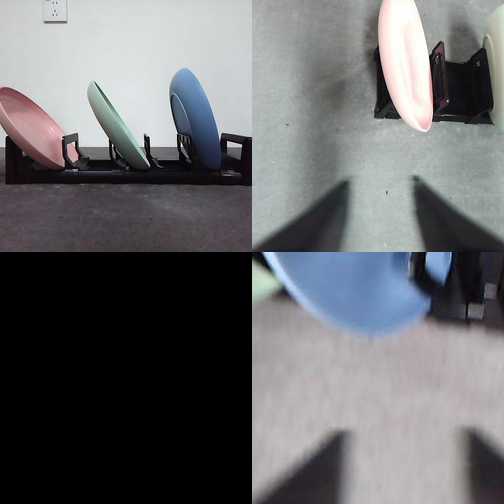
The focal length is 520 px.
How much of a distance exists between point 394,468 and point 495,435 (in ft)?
0.228

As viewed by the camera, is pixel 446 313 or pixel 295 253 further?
pixel 446 313

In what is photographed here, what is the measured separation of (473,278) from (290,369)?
0.489 ft

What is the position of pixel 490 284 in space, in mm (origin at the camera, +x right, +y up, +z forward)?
(62, 51, 283)

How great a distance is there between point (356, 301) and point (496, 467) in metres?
0.215

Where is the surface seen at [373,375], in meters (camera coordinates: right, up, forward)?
(-0.003, 0.002, 0.374)

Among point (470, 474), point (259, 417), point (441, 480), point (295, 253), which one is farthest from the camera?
point (259, 417)

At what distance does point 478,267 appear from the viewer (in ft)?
1.145

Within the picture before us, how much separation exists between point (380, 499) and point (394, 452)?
0.031 meters

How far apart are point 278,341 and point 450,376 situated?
0.135 meters

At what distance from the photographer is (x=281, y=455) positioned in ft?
1.247

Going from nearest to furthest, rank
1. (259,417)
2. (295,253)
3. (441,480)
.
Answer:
(295,253) < (441,480) < (259,417)

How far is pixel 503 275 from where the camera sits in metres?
0.288

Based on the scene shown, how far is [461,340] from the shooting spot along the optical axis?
0.361m

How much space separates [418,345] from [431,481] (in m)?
0.092

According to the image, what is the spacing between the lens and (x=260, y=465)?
383mm

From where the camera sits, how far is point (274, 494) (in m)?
0.092

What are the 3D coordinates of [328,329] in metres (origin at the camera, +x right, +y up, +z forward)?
(-0.037, 0.036, 0.394)

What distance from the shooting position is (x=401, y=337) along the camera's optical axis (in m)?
0.375

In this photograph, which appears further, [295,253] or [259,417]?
[259,417]

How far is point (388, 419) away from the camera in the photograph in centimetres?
36.4

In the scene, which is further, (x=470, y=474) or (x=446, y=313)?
(x=446, y=313)

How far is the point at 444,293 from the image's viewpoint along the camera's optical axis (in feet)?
1.127
